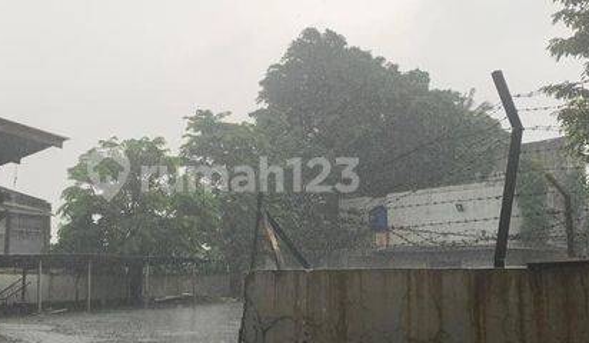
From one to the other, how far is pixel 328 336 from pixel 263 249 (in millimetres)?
2130

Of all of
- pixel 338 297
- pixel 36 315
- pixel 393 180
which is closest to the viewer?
pixel 338 297

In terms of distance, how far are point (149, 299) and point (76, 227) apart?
5.08 metres

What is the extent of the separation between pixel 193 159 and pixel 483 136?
1676 cm

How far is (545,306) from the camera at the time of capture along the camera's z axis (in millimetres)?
4320

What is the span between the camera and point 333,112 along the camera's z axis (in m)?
43.5

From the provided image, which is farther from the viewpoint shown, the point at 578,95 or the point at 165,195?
the point at 165,195

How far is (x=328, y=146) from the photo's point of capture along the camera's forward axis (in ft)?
140

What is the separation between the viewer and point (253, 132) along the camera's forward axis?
128 ft

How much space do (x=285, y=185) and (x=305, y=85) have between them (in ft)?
27.1

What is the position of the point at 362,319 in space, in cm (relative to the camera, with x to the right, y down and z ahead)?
(50, 110, 547)

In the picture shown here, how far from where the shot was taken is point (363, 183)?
139 feet

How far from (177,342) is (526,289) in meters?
12.6

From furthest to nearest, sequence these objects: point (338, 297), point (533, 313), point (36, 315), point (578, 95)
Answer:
1. point (36, 315)
2. point (578, 95)
3. point (338, 297)
4. point (533, 313)

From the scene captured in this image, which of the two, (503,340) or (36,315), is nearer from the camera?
(503,340)

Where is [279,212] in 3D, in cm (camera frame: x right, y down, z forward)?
(-81, 211, 3757)

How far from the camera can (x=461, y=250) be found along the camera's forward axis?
31.4 m

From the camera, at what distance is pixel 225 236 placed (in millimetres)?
38588

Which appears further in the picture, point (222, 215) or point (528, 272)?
point (222, 215)

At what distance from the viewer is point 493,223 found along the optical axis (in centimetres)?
3734

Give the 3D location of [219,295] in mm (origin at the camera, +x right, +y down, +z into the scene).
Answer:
(-4122, 6770, 39383)

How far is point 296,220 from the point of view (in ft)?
124

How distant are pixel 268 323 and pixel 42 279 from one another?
27429mm
